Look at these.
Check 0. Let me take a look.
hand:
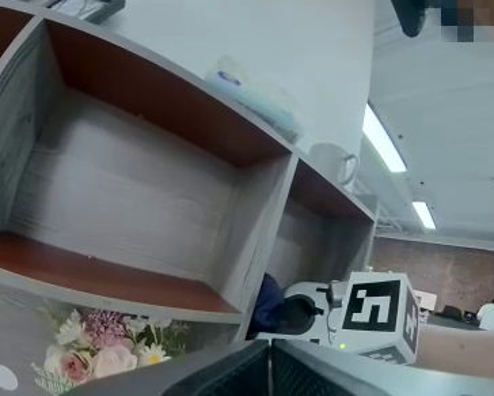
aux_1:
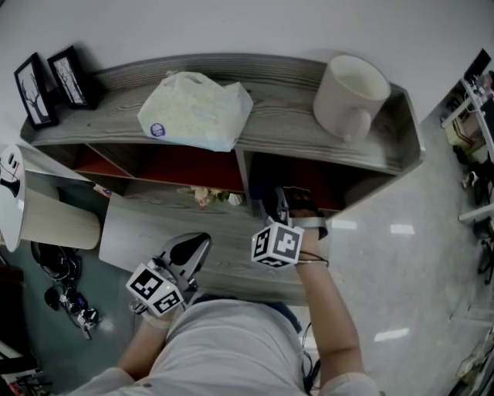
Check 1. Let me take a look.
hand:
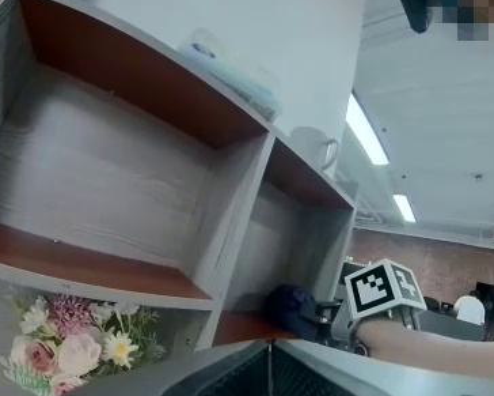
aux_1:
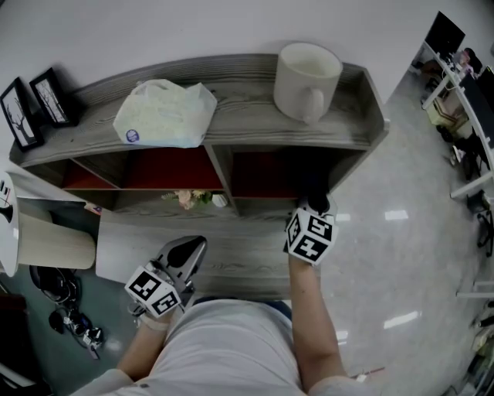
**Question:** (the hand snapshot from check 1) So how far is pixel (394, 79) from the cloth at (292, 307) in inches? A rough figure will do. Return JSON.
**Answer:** {"result_in": 86}

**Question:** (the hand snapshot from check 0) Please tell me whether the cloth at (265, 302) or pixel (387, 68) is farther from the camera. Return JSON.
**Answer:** {"result": "pixel (387, 68)"}

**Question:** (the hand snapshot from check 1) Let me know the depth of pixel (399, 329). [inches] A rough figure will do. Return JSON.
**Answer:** {"result_in": 7}

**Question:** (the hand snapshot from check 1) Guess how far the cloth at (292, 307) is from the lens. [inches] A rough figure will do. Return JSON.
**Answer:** {"result_in": 13}

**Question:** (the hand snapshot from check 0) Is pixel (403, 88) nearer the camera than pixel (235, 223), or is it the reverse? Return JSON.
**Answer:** {"result": "pixel (235, 223)"}

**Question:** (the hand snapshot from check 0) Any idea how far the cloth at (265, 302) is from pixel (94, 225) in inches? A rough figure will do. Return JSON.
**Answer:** {"result_in": 10}

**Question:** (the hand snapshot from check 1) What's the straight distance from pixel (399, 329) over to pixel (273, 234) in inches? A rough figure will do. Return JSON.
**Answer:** {"result_in": 12}

